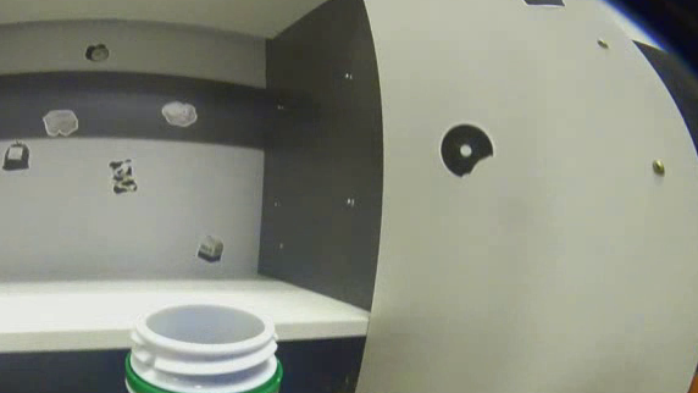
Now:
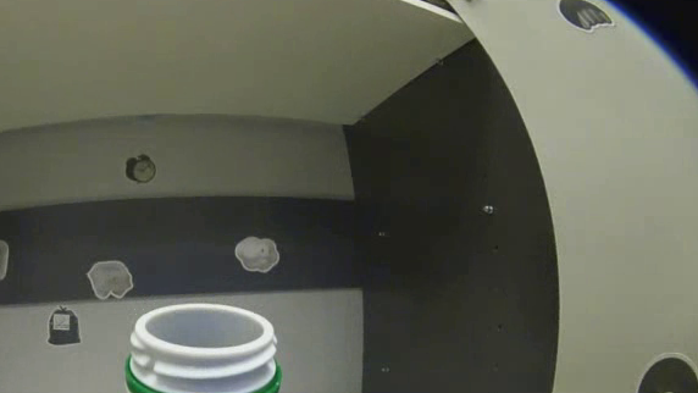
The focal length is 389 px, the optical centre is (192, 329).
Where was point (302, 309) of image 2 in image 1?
[213, 159]
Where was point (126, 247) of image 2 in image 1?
[77, 103]
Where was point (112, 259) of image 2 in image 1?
[64, 109]
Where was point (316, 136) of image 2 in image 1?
[242, 43]
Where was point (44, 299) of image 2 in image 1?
[4, 137]
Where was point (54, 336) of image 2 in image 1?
[7, 164]
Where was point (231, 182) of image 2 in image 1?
[165, 65]
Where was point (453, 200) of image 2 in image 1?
[329, 76]
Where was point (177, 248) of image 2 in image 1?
[116, 106]
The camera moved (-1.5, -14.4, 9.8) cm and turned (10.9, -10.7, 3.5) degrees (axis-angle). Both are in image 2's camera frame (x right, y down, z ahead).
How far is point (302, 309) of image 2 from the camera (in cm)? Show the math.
In image 1: (213, 159)
Lens distortion: too large to triangulate
Depth ≈ 41.9 cm
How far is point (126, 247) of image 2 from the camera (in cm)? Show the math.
In image 1: (77, 103)
Lens distortion: too large to triangulate
Depth ≈ 39.0 cm
